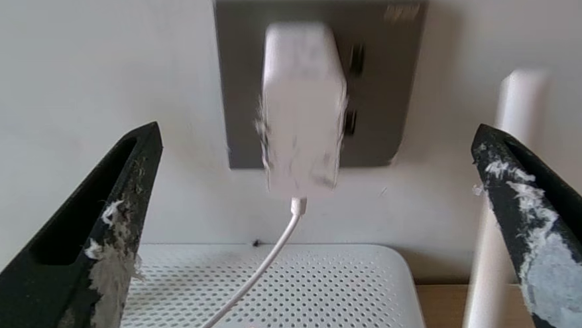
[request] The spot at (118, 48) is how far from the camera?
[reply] about 8.0 inches
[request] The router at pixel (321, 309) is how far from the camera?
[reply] about 10.1 inches
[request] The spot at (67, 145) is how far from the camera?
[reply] about 9.2 inches
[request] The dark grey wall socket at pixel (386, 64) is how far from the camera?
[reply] about 7.8 inches
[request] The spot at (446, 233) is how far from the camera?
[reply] about 11.3 inches
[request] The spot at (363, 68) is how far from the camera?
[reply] about 7.8 inches
